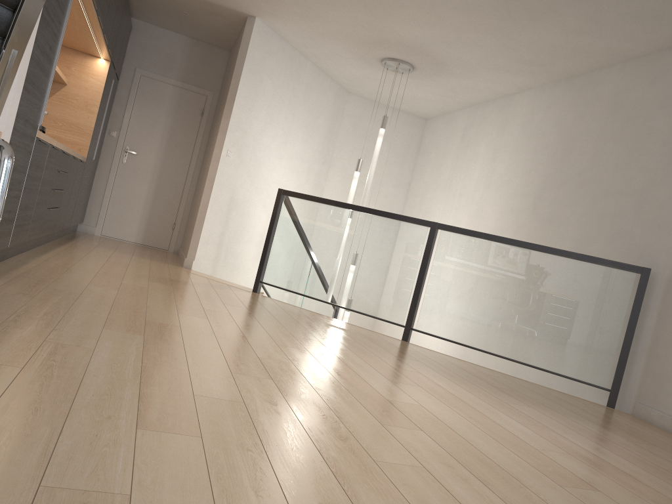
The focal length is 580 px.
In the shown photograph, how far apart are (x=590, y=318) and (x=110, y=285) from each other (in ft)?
10.9

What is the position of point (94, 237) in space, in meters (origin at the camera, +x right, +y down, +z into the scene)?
(-2.82, -0.16, 6.79)

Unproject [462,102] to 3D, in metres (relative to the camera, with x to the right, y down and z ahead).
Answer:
(1.55, -1.83, 7.12)

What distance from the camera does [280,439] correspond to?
70.5 inches

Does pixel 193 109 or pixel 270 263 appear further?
pixel 193 109

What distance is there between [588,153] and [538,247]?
123 cm

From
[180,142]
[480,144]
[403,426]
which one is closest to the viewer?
[403,426]

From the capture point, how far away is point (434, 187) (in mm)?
7647

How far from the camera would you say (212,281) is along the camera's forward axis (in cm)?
549

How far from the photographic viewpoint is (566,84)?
5.52m

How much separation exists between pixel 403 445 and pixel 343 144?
252 inches

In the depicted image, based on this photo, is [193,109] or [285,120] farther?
[193,109]

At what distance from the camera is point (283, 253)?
537 cm

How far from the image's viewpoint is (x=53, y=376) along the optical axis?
6.01 feet

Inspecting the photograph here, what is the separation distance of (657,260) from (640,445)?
5.07ft

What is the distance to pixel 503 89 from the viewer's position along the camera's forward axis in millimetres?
6303

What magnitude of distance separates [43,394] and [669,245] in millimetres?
3946

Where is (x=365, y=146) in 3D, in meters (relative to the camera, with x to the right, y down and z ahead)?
(0.41, -1.49, 8.16)

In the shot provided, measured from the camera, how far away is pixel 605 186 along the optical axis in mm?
4722

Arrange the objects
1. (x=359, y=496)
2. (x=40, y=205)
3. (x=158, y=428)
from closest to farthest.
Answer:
(x=359, y=496), (x=158, y=428), (x=40, y=205)

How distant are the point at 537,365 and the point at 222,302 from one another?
2.36 meters

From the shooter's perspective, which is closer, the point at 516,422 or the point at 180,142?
the point at 516,422

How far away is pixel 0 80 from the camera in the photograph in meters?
1.15
